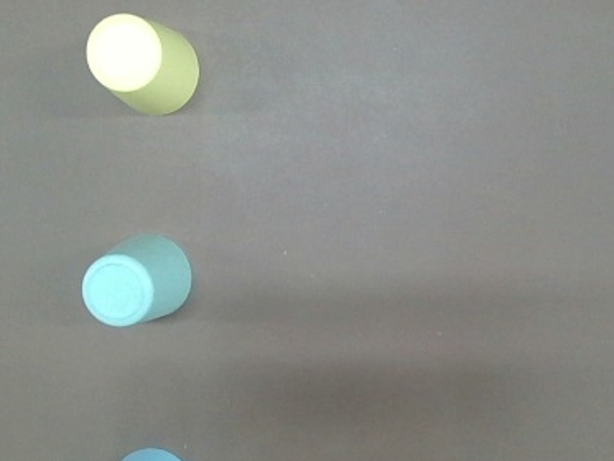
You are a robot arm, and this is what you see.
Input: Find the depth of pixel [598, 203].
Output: Close to 547 millimetres.
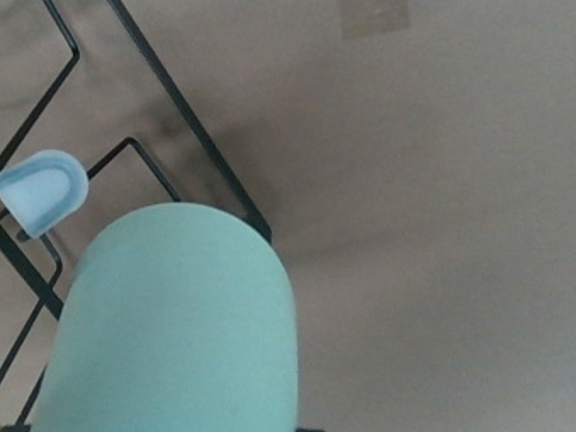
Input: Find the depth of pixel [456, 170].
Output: Close to 336 millimetres.
